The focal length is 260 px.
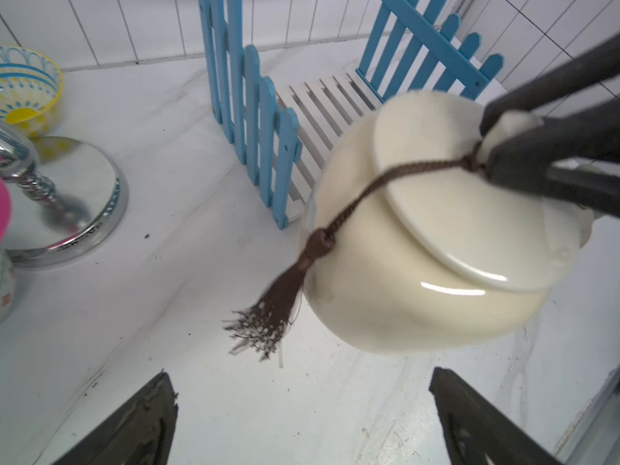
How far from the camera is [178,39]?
41.1 cm

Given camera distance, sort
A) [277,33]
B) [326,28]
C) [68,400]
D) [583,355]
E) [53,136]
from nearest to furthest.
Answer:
[68,400]
[53,136]
[583,355]
[277,33]
[326,28]

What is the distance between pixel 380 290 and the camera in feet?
0.350

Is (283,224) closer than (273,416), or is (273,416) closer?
(273,416)

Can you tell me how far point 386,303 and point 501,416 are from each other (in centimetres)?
4.6

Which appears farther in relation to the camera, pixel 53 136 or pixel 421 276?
pixel 53 136

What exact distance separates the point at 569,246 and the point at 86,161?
404 millimetres

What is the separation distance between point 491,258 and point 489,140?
0.148ft

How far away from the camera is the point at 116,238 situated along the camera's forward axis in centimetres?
28.0

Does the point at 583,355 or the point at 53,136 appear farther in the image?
the point at 583,355

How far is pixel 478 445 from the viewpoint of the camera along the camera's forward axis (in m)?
0.069

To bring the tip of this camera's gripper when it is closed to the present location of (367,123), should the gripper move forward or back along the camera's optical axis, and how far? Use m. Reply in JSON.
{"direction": "forward", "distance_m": 0.029}

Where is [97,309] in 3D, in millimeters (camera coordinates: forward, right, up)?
(249, -212, -71)

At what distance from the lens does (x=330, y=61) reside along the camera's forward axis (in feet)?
1.689

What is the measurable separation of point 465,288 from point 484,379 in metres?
0.315

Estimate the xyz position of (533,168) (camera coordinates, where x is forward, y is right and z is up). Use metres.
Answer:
(0.097, 0.080, 0.021)

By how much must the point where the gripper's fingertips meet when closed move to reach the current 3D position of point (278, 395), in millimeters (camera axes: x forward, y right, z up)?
(166, -28, -103)

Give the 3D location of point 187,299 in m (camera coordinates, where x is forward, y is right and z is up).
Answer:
(0.274, -0.132, -0.068)

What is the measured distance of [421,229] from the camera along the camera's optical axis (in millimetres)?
94

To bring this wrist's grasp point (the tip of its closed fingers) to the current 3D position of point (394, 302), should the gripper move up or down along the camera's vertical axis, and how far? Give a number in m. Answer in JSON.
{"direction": "up", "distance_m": 0.025}

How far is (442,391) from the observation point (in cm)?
8.6

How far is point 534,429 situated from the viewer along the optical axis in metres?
0.317

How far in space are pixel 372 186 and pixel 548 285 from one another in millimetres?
67

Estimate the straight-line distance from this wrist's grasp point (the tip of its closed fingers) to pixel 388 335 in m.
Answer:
0.051

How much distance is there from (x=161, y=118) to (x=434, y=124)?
0.377 meters

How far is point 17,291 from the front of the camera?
0.775 ft

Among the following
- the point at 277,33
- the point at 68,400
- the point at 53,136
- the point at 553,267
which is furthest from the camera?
the point at 277,33
